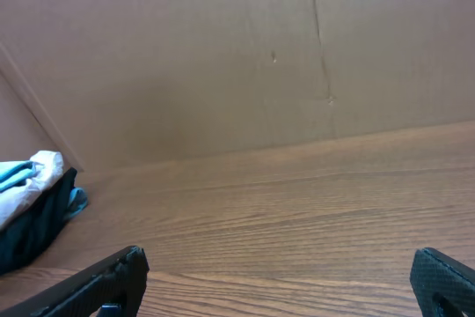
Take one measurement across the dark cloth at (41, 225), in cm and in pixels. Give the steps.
True size ≈ 7.3 cm
Endpoints: (26, 209), (53, 239)
Size in pixels = √((53 - 26)² + (239 - 209)²) = 40 px
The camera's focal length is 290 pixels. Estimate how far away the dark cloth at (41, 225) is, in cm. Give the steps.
Depth = focal length · true size / size in pixels = 290 · 7.3 / 40 = 52.9 cm
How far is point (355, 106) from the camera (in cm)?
59.3
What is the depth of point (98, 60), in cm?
70.7
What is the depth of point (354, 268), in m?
0.32
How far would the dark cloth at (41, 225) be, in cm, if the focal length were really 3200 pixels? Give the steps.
Depth = focal length · true size / size in pixels = 3200 · 7.3 / 40 = 584.0 cm
